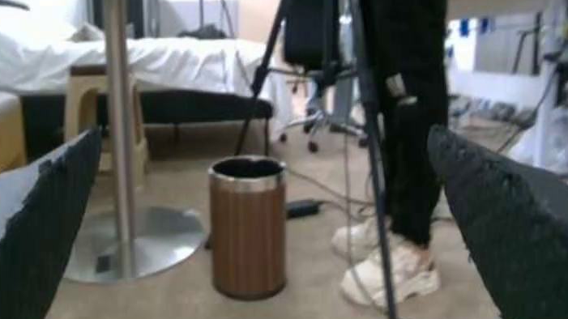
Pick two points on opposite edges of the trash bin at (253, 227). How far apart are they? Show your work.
Actual span ≈ 19.7 cm
Opposite edges: (211, 228), (284, 227)
Apparent span = √((284 - 211)² + (228 - 227)²) = 73 px
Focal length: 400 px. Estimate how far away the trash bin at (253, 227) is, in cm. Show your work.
Distance = focal length · actual span / apparent span = 400 · 19.7 / 73 = 107.9 cm
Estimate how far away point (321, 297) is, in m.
1.063
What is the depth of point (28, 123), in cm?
229.5
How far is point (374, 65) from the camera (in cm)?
103.2
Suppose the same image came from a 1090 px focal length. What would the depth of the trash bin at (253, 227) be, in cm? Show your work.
Distance = focal length · actual span / apparent span = 1090 · 19.7 / 73 = 294.2 cm
